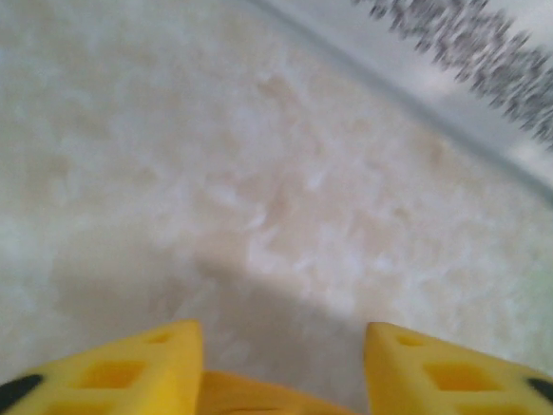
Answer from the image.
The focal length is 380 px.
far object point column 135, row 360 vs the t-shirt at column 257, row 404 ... the t-shirt at column 257, row 404
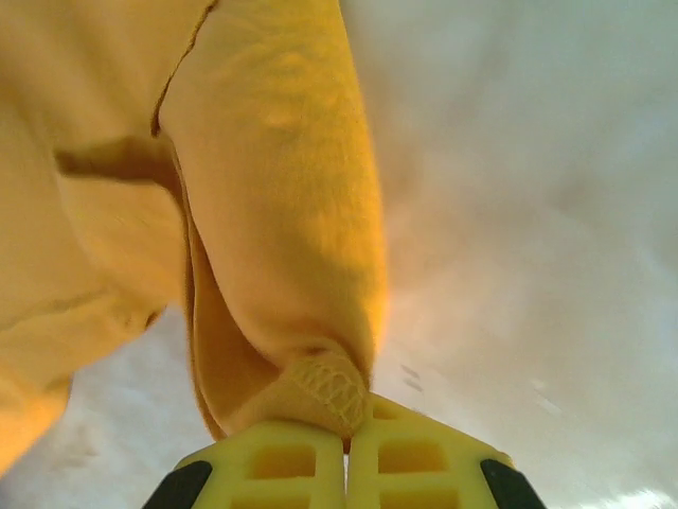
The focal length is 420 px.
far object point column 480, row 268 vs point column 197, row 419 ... point column 197, row 419
